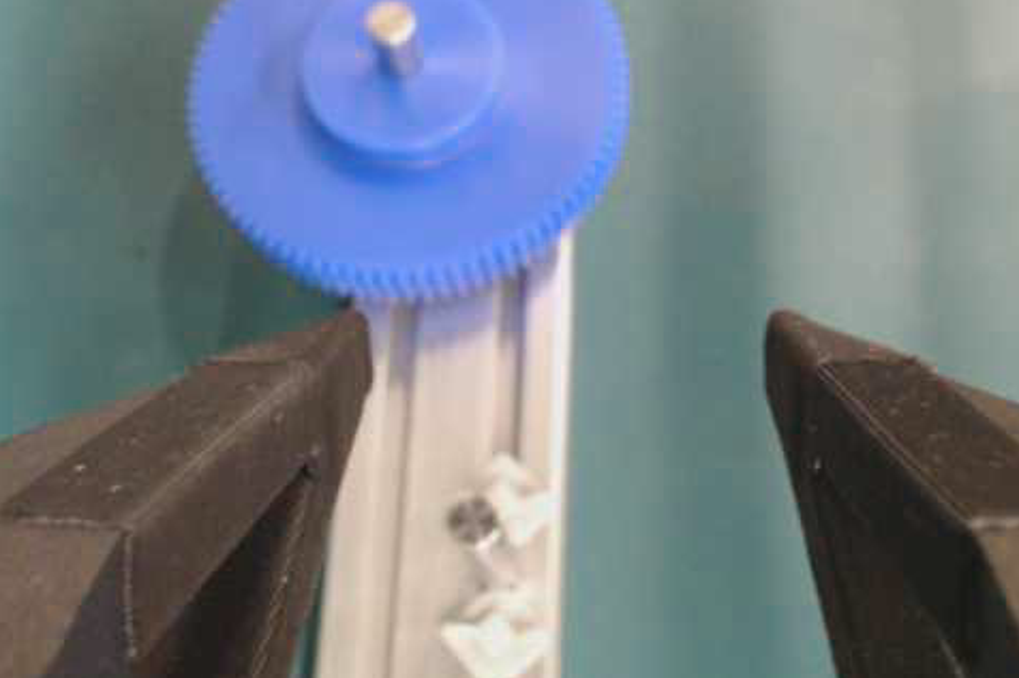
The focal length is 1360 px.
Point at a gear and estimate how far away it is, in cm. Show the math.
Location: (399, 174)
Edge pixels: (191, 91), (625, 118)
Span in pixels = √((625 - 191)² + (118 - 91)²) = 435 px
Actual span ≈ 11.9 cm
Depth = focal length · actual span / span in pixels = 1360 · 11.9 / 435 = 37.2 cm
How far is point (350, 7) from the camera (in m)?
0.363
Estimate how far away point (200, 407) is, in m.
0.123
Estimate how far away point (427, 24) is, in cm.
36.2
